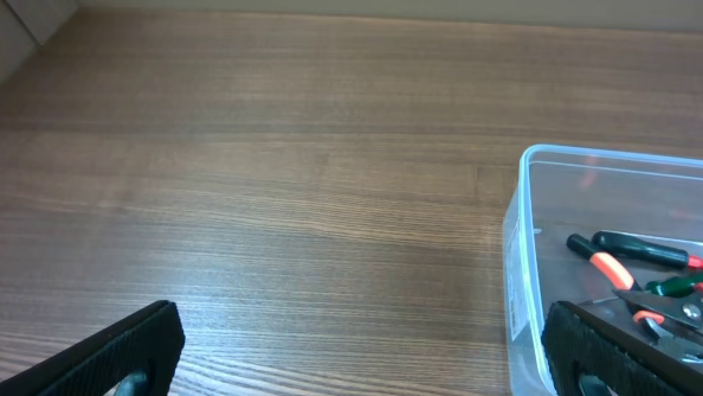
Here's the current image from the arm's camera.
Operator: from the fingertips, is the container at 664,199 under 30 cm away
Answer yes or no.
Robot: no
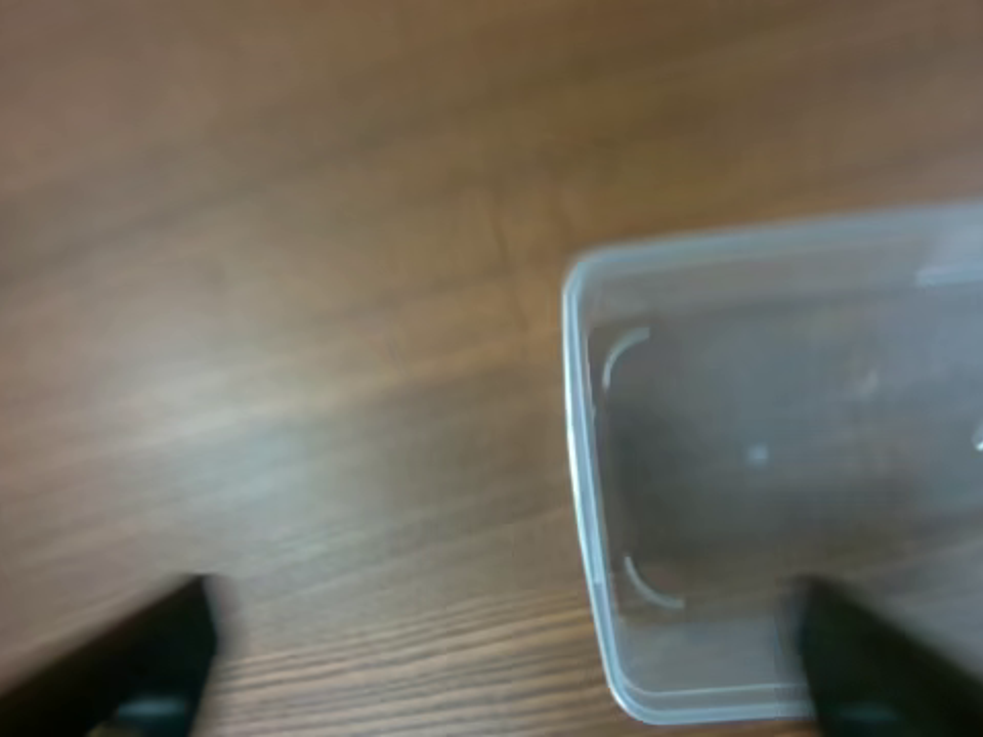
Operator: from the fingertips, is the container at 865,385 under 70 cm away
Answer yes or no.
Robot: yes
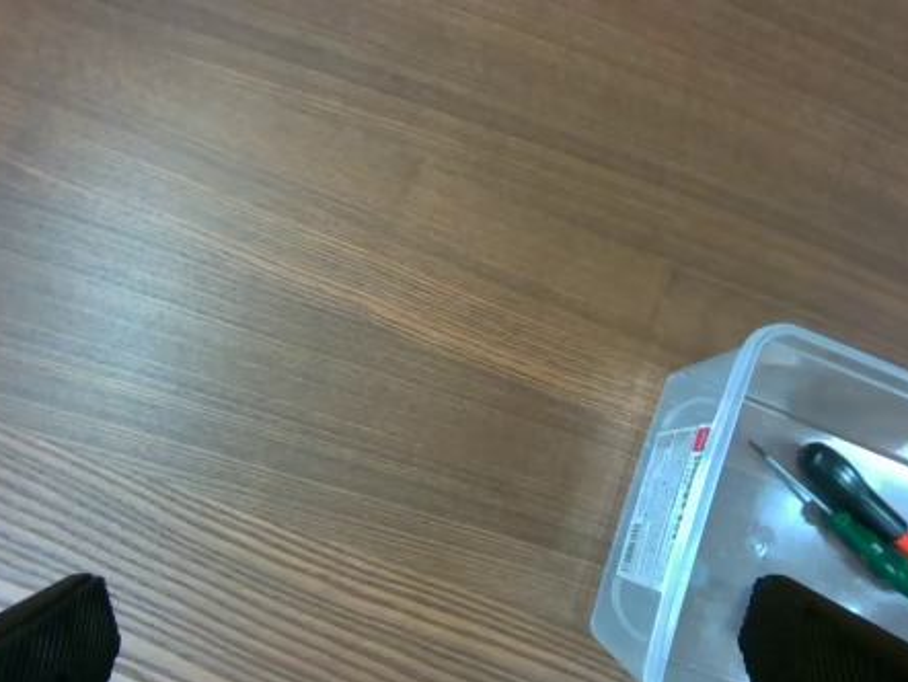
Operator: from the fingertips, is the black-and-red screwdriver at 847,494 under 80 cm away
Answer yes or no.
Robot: yes
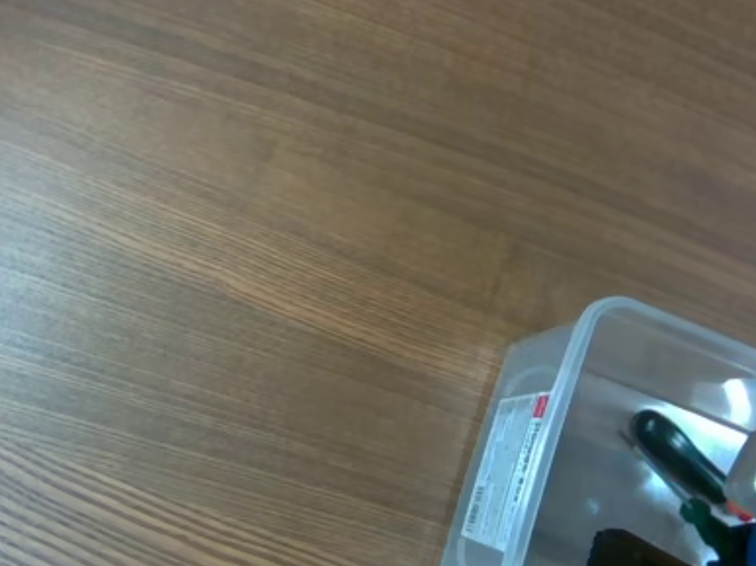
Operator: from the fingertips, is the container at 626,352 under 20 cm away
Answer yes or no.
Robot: no
